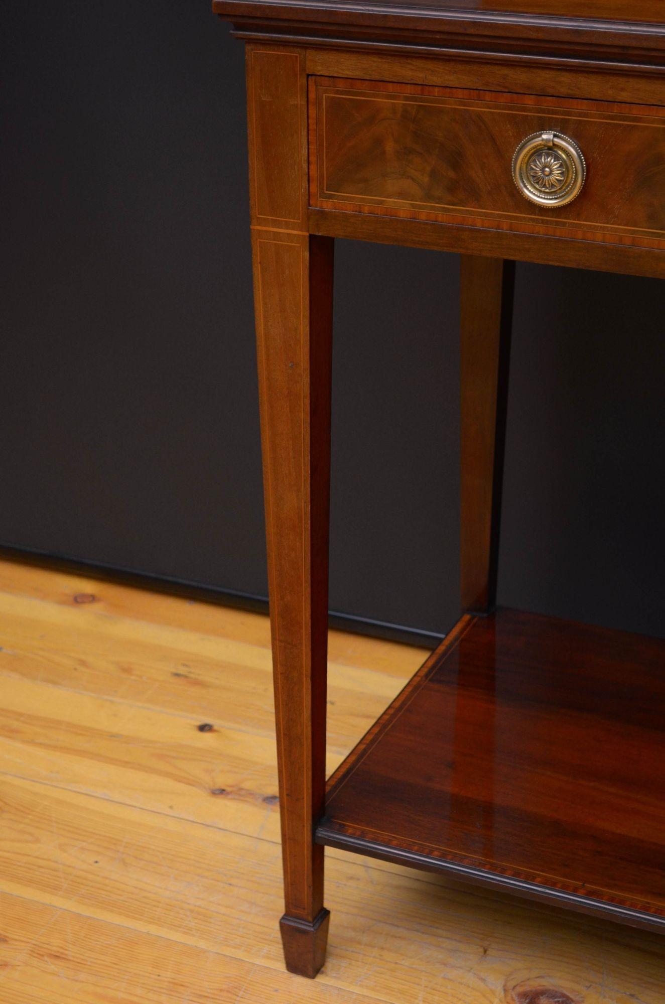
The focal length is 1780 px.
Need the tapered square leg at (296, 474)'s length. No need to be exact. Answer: ~67 centimeters
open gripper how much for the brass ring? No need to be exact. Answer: ~5 centimeters
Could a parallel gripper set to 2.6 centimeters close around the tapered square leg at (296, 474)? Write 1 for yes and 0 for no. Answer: 0
